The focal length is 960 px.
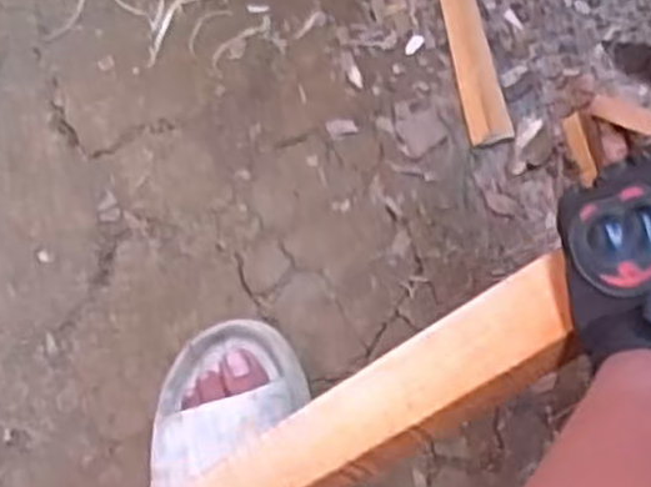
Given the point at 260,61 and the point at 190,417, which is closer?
the point at 190,417

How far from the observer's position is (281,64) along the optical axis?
2.723 feet

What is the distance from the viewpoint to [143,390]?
777 millimetres

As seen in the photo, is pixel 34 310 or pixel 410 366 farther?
pixel 34 310

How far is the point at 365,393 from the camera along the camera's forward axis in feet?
1.762

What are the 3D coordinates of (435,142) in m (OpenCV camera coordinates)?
(0.091, -0.084, 0.787)

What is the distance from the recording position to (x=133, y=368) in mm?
783

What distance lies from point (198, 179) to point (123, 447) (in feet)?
0.738

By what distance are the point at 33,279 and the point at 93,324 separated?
6.6cm

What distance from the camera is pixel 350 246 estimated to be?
77.8 cm

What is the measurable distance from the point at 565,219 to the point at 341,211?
310 millimetres

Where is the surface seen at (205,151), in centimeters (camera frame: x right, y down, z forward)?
(-10.0, -7.8, 82.1)

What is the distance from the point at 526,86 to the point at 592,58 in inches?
2.44

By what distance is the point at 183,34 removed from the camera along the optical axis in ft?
2.795

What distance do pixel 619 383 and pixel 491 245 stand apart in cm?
36.2

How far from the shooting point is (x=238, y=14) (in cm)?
84.8

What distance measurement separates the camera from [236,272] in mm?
786

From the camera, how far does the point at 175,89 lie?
0.840 m

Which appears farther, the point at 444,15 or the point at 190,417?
the point at 444,15

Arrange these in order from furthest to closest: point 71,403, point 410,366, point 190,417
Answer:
point 71,403, point 190,417, point 410,366

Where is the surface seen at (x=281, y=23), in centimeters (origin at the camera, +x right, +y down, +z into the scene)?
(-3.7, -19.2, 83.9)

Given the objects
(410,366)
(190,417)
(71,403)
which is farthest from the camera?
(71,403)

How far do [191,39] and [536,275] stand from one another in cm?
44.8
